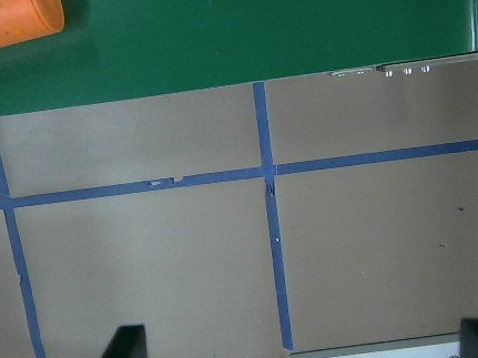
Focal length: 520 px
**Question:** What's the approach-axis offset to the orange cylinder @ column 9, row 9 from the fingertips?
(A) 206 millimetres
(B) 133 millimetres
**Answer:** A

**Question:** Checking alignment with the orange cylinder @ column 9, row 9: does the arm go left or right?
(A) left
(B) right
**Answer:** A

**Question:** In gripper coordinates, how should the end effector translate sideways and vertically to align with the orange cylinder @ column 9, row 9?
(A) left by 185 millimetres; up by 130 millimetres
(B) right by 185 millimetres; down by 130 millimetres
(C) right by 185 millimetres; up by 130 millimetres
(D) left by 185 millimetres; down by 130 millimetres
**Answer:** A

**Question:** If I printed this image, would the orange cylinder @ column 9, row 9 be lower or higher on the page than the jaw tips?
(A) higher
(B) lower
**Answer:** A

